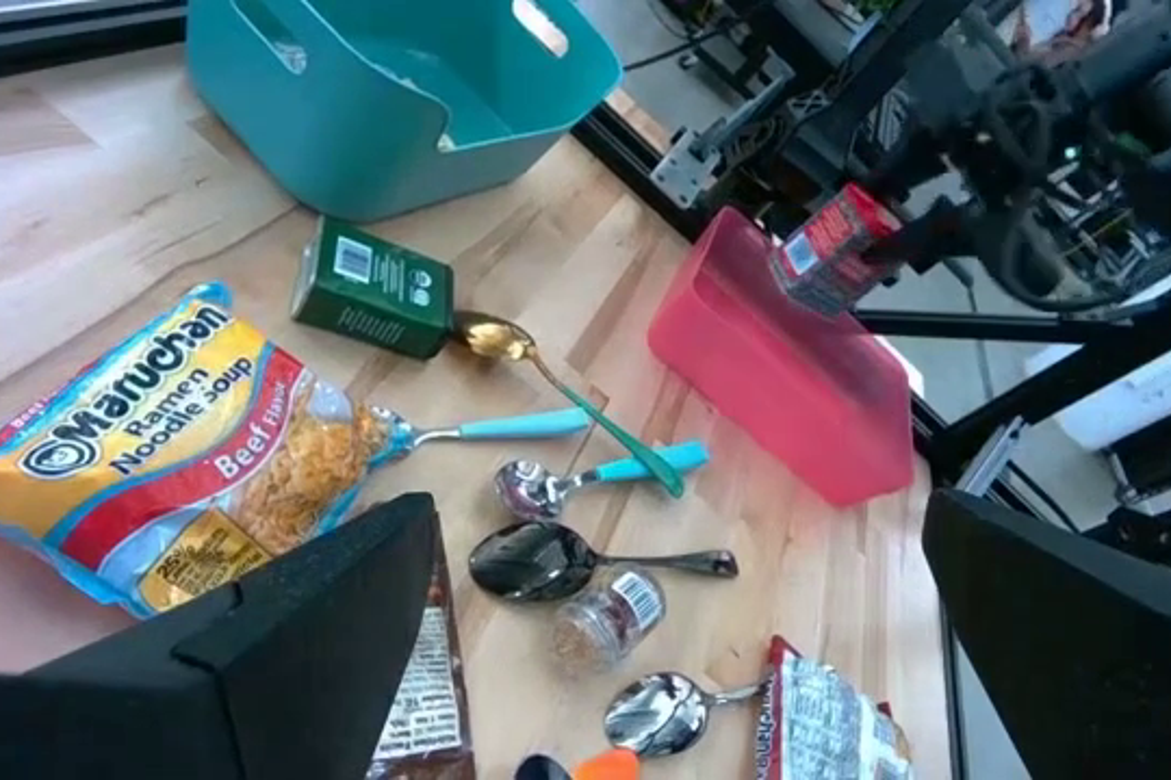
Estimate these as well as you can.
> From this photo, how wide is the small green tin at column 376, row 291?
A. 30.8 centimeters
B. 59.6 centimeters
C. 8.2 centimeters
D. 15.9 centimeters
C
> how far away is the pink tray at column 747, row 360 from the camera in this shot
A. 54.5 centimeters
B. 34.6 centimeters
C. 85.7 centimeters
A
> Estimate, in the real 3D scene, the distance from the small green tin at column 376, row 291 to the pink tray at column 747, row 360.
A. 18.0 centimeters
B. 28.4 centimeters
B
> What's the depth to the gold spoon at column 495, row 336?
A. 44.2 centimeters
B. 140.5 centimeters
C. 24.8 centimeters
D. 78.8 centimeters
A
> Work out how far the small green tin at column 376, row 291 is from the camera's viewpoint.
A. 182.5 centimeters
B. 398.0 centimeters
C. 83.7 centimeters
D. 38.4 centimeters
D
